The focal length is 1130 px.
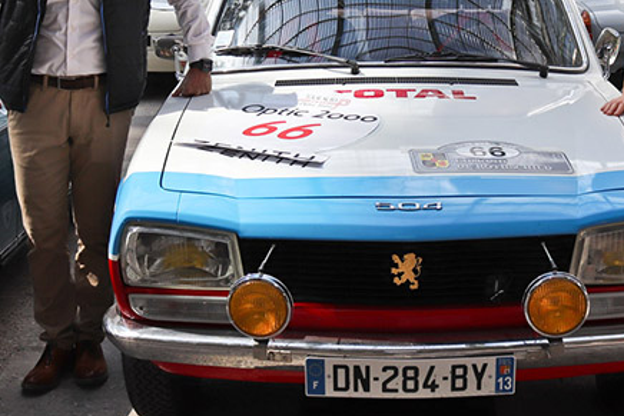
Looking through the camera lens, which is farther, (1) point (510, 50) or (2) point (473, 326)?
(1) point (510, 50)

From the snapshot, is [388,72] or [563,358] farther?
[388,72]

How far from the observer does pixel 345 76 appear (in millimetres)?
4170

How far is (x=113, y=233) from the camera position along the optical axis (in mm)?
3342

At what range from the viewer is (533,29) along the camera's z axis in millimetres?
4406

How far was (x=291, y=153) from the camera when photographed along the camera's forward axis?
351 centimetres

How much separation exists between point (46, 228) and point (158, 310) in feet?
3.35

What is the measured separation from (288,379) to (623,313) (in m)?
0.97

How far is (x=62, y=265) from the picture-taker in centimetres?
423

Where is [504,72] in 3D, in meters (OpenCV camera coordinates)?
(0.72, -0.51, 4.21)

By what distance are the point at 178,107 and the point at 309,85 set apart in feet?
1.56

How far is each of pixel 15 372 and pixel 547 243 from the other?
2.31 meters

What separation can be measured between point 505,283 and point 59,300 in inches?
71.9

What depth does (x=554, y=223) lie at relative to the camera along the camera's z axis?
10.2 ft

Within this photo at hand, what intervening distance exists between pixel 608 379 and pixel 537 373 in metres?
0.75

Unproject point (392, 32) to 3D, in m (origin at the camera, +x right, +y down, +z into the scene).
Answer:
(0.31, -0.69, 4.38)

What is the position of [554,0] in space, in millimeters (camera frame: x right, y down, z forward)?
(987, -844, 4520)

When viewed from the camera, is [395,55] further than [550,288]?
Yes

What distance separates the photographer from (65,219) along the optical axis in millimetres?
4246

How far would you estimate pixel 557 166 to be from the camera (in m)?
3.36

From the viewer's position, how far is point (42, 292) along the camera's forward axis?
13.9 feet
